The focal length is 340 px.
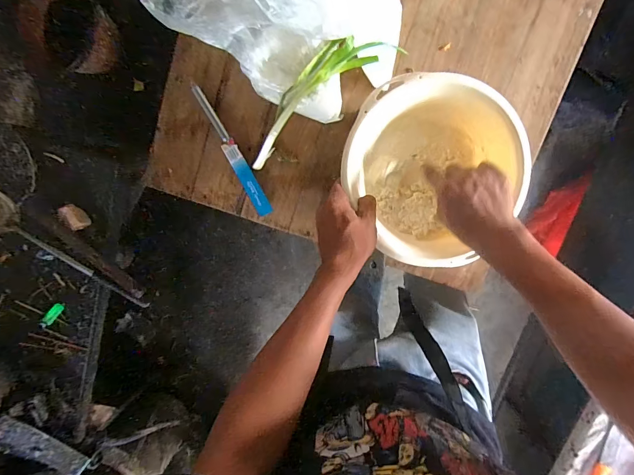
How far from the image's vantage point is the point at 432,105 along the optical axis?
489 millimetres

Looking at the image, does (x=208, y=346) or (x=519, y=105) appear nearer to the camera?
(x=519, y=105)

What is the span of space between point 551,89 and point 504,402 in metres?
1.012

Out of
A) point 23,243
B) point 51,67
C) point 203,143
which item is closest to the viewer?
point 203,143

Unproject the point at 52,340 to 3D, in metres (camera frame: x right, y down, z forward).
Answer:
(-0.715, 0.281, 0.989)

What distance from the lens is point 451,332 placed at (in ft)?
1.882

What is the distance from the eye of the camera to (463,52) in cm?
50.8

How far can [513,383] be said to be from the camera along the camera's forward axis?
1.077 meters

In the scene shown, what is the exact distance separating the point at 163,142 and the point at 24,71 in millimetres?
930

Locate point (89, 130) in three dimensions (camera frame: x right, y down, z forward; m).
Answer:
(-0.815, -0.387, 1.296)

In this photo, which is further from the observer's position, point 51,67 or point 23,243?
point 51,67

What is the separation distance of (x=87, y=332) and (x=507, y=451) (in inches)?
51.46

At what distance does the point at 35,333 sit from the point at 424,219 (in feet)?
3.439

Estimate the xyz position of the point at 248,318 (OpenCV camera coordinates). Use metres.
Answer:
(-0.269, 0.327, 1.393)

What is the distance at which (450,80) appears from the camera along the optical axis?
41.9cm

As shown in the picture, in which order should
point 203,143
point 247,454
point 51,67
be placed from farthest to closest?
point 51,67
point 203,143
point 247,454

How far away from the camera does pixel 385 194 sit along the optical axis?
0.538 metres

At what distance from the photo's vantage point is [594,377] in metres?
0.314

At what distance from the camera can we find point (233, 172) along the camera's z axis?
1.890 ft

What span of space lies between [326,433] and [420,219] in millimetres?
325

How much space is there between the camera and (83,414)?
108.1 cm

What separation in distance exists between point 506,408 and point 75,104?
1806 mm

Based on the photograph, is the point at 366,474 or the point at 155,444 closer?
the point at 366,474
